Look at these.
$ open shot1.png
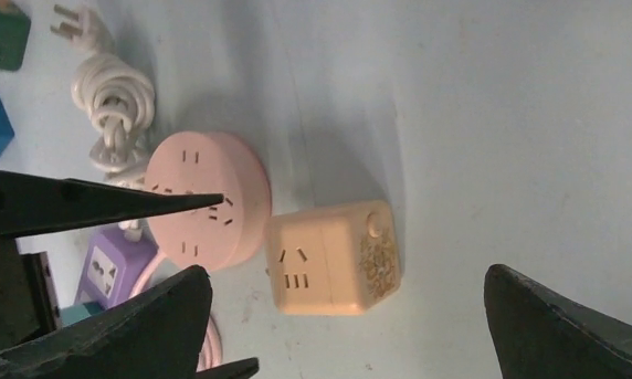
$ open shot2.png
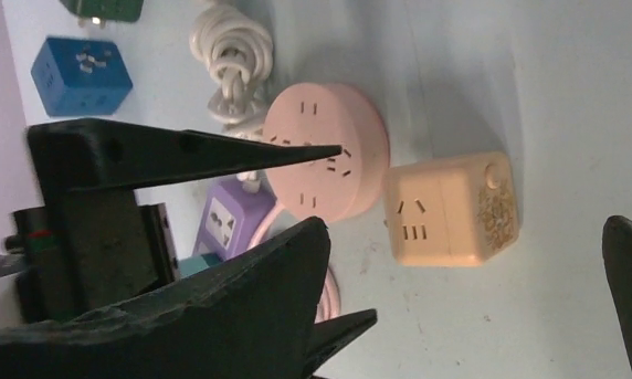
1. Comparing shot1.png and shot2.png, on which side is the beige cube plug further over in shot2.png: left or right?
right
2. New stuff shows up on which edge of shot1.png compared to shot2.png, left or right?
right
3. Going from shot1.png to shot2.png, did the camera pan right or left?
left
